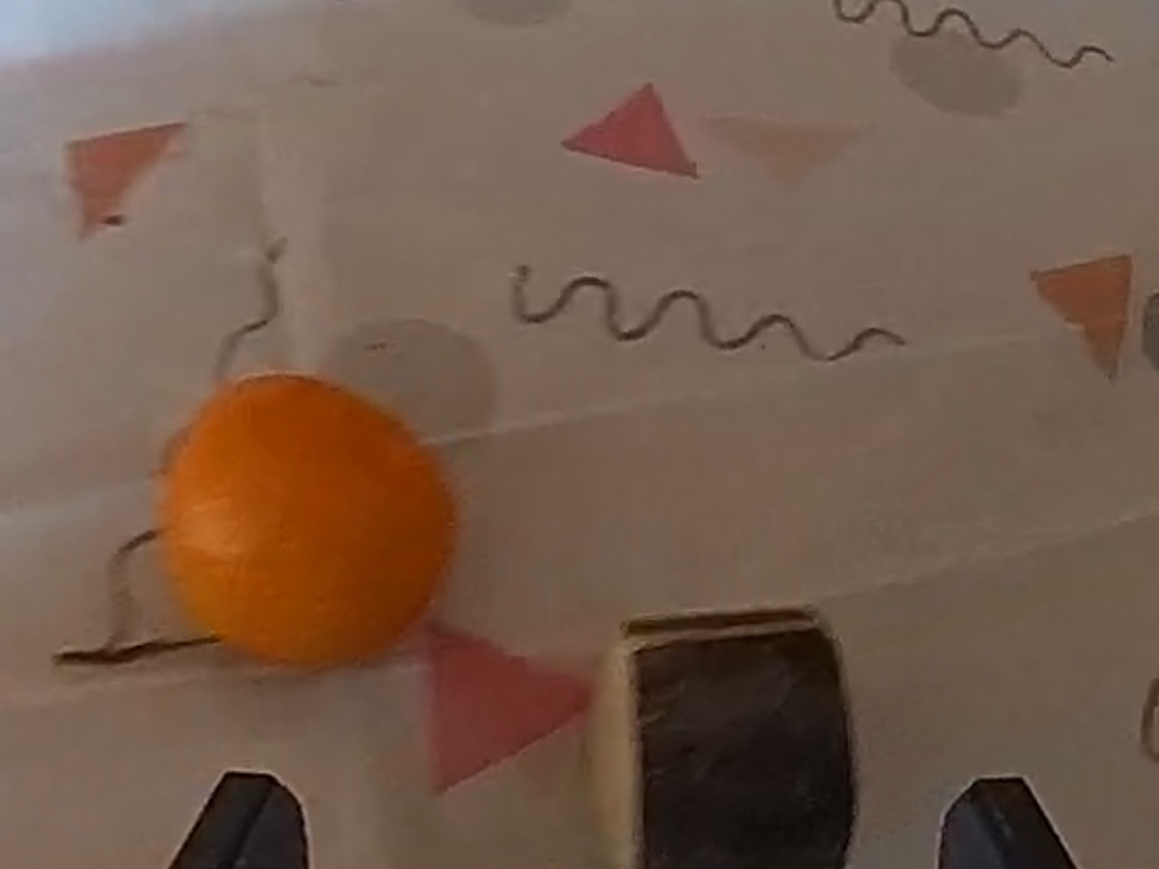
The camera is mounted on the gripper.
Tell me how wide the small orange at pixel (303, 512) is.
The small orange at pixel (303, 512): about 1.5 inches.
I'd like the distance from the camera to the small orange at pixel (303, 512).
Its depth is about 6.3 inches.
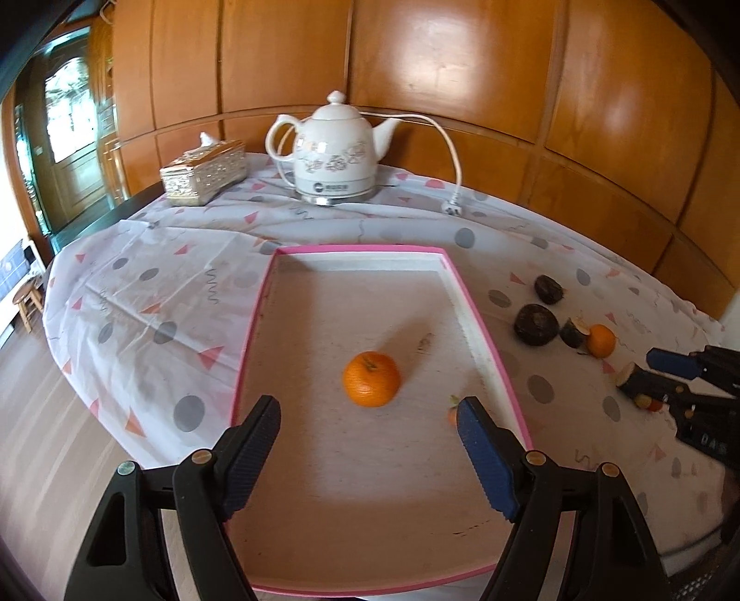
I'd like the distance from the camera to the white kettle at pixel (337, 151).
Its depth is about 14.9 inches.
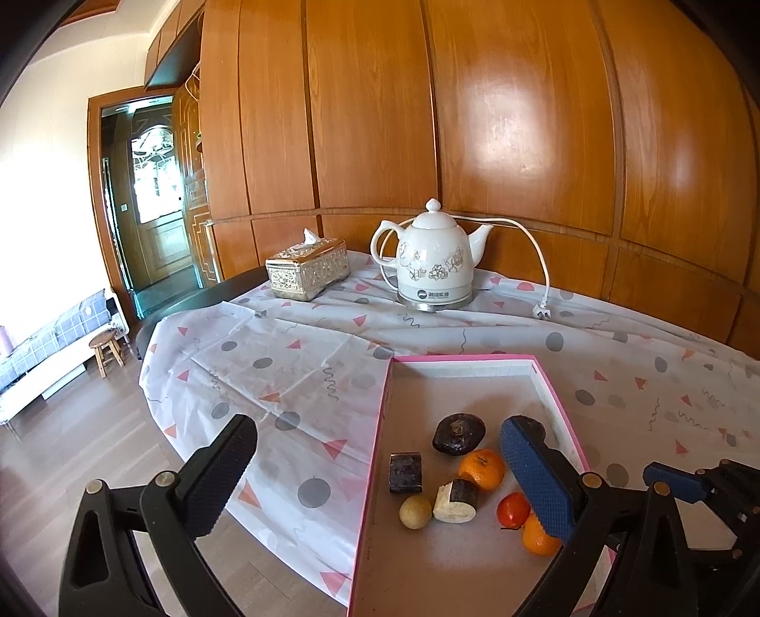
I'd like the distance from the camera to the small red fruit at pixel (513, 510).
Its depth is about 6.6 inches.
